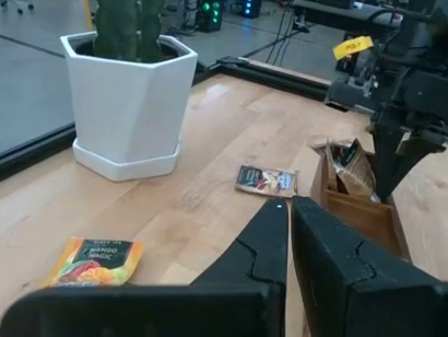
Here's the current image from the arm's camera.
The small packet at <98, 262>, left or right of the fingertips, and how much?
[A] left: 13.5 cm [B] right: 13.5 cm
A

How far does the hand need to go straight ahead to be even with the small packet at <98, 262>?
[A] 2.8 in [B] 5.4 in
B

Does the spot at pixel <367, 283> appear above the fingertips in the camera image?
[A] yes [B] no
B

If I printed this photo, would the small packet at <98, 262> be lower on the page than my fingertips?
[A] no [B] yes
B

